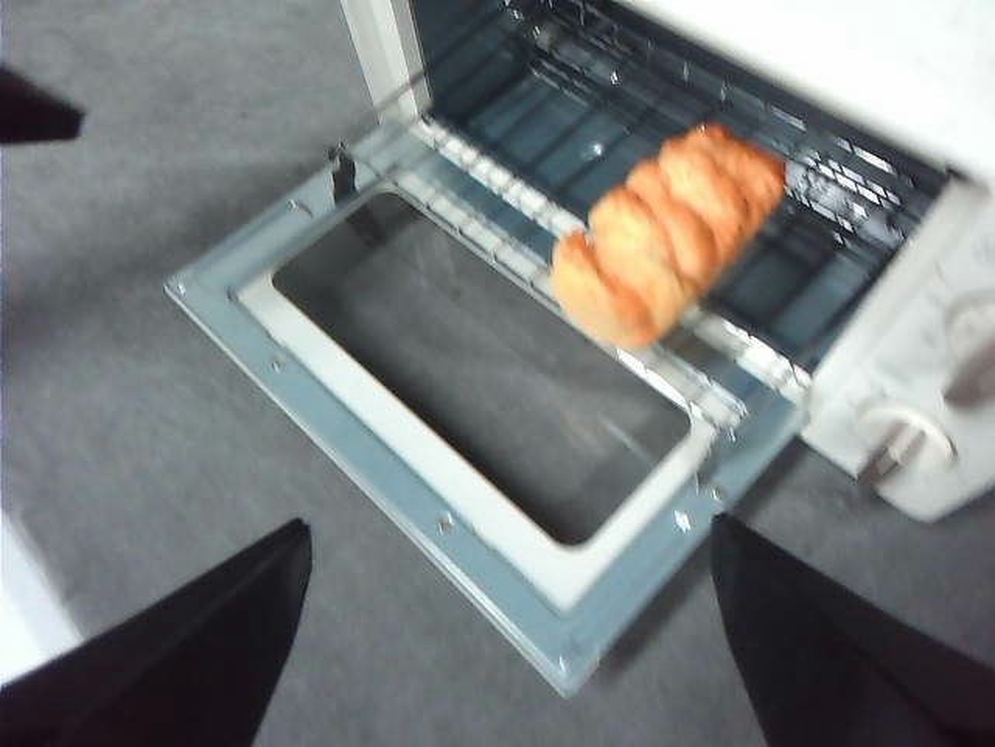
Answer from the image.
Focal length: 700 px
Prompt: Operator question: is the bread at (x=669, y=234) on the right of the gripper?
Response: yep

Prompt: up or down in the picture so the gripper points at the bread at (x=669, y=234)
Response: up

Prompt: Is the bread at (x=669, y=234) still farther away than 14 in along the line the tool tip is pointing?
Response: nope

